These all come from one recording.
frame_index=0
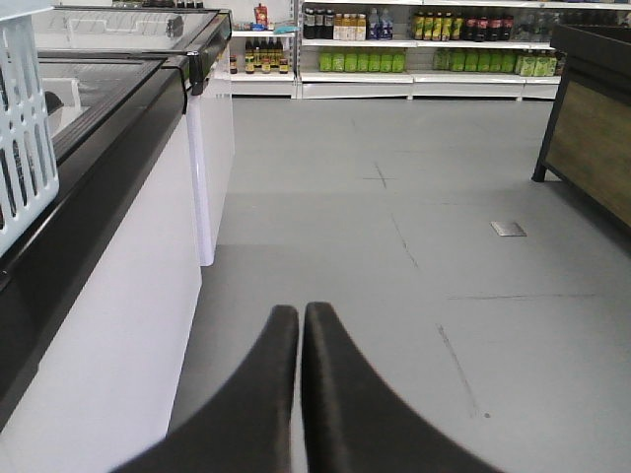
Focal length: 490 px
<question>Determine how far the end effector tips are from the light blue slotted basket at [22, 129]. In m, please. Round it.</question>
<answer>Approximately 0.29 meters.</answer>
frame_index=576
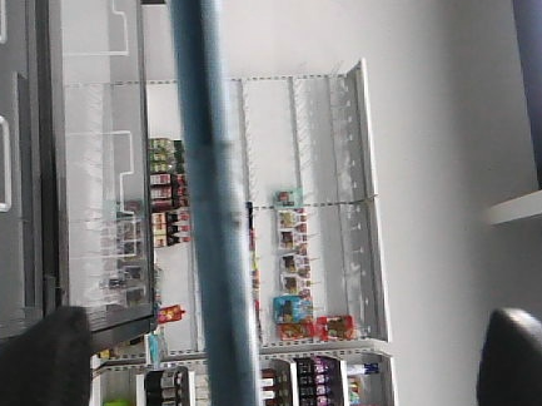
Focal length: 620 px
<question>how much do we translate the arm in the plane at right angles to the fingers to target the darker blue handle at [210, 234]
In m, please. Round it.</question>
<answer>0.01 meters to the left / 0.03 meters up.</answer>
